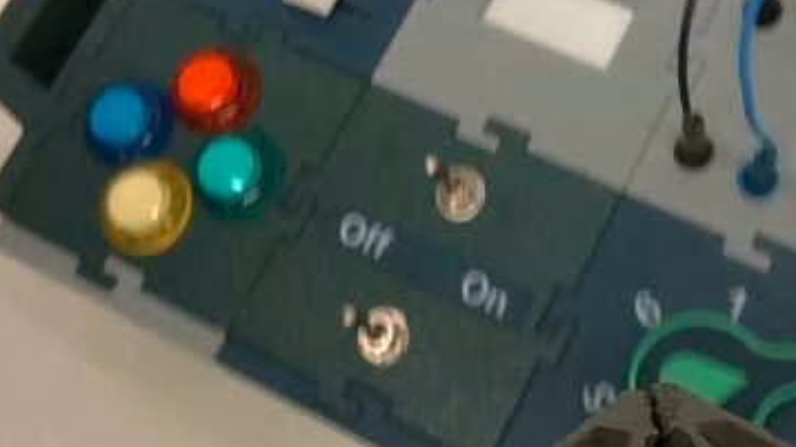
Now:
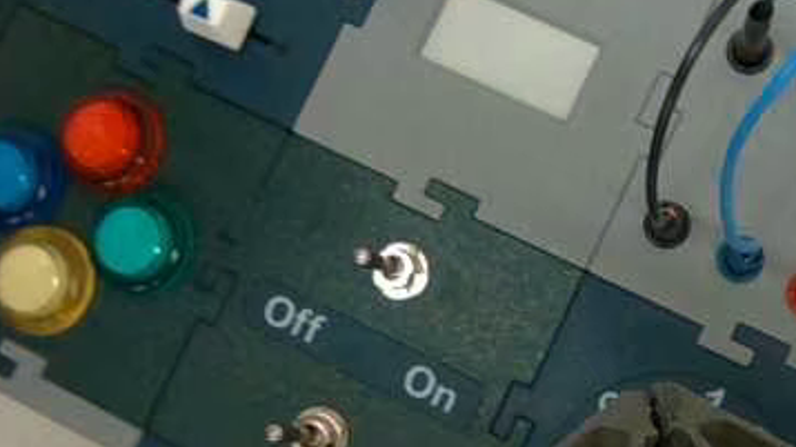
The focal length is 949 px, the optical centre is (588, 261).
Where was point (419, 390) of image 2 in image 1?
[474, 296]
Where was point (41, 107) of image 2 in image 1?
[157, 63]
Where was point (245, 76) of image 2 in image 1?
[332, 38]
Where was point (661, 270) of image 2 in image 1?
[689, 189]
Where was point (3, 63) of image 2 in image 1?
[126, 31]
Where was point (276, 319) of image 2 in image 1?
[350, 237]
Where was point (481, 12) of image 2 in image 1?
out of view
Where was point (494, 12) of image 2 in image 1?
out of view
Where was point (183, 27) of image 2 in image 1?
out of view
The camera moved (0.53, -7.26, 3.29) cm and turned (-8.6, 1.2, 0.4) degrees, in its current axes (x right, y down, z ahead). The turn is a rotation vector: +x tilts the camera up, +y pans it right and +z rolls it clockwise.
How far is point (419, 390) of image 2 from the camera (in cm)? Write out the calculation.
Match in image 1: (474, 296)
Lens distortion: small
Corrected for the turn = (474, 296) rotated by (8.6, -1.2, -0.4) degrees = (453, 154)
Disparity in y = 154 - 390 = -236 px
Pixels from centre = 154 - 261 = -107 px
Depth = (focal length * move down - pixels from centre * move ahead) / disparity = (949 * (-7.26) - (-107) * 3.29) / (-236) = (-6889.74 - (-352.03)) / (-236) = -6537.71 / (-236) = 27.7 cm
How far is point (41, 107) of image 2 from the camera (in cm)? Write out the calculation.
Match in image 1: (157, 63)
Lens distortion: small
Corrected for the turn = (157, 63) rotated by (8.6, -1.2, -0.4) degrees = (111, -91)
Disparity in y = -91 - 107 = -198 px
Pixels from centre = -91 - 261 = -352 px
Depth = (focal length * move down - pixels from centre * move ahead) / disparity = (949 * (-7.26) - (-352) * 3.29) / (-198) = (-6889.74 - (-1158.08)) / (-198) = -5731.66 / (-198) = 28.9 cm
